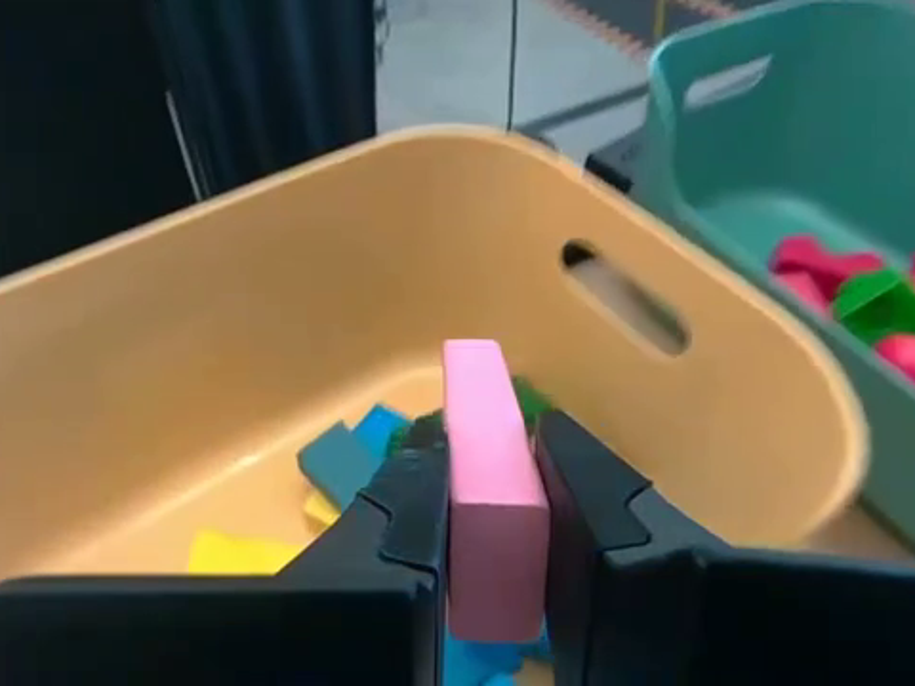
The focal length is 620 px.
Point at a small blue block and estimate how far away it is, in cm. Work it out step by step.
Pixel: (336, 460)
Edges: (317, 486), (359, 442)
Size in pixels = √((359 - 317)² + (486 - 442)²) = 61 px
Real size ≈ 2.5 cm
Distance from the camera = focal length · real size / size in pixels = 620 · 2.5 / 61 = 25.4 cm
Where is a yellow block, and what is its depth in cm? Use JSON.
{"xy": [222, 553], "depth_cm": 24.7}
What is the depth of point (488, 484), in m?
0.083
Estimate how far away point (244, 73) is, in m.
1.252
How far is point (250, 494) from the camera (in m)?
0.269
